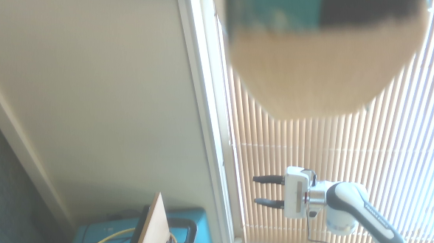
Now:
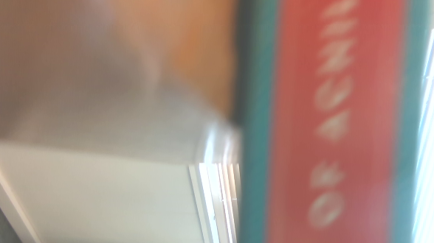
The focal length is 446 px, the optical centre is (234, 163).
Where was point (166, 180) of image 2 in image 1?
[175, 124]
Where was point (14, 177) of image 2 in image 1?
[24, 117]
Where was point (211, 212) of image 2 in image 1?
[220, 158]
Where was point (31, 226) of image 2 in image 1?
[42, 168]
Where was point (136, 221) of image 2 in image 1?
[146, 165]
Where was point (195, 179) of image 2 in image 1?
[204, 123]
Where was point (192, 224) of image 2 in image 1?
[200, 170]
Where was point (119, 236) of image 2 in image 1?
[129, 181]
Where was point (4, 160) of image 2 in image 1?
[14, 99]
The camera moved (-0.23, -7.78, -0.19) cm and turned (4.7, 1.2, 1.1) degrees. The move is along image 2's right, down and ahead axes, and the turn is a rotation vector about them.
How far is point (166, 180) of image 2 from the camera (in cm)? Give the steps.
Match in image 1: (175, 124)
Lens distortion: small
Corrected for the turn = (175, 124) rotated by (-4.7, -1.2, -1.1) degrees = (165, 162)
Parallax in y = 162 - 180 = -18 px
Pixels from centre = 162 - 163 = -1 px
Depth = (focal length * move down - pixels from centre * move ahead) / parallax = (446 * (-7.78) - (-1) * (-0.19)) / (-18) = (-3469.88 - 0.19) / (-18) = -3470.07 / (-18) = 192.8 cm
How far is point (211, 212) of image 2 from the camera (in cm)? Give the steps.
Match in image 1: (220, 158)
Lens distortion: small
Corrected for the turn = (220, 158) rotated by (-4.7, -1.2, -1.1) degrees = (211, 195)
Parallax in y = 195 - 212 = -17 px
Pixels from centre = 195 - 163 = 32 px
Depth = (focal length * move down - pixels from centre * move ahead) / parallax = (446 * (-7.78) - 32 * (-0.19)) / (-17) = (-3469.88 - (-6.08)) / (-17) = -3463.8 / (-17) = 203.8 cm
